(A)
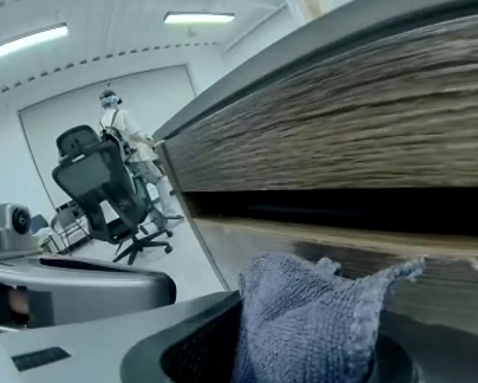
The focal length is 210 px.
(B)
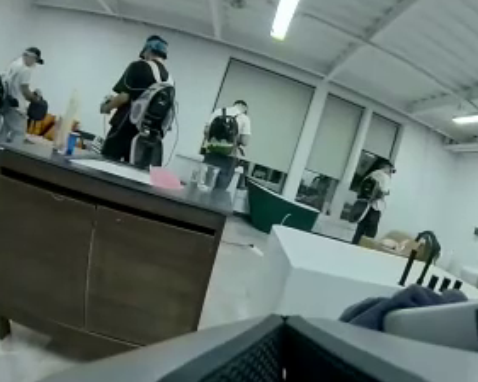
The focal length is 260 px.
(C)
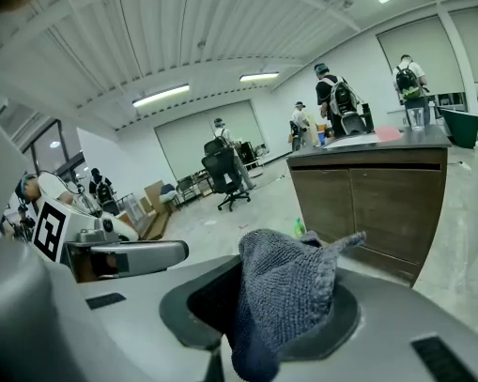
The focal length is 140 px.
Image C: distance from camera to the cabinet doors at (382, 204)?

about 0.423 m

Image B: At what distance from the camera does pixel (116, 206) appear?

about 0.750 m

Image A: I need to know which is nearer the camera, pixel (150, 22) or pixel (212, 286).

pixel (212, 286)

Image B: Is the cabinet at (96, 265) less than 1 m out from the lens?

yes

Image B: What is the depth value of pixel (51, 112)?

about 4.028 m

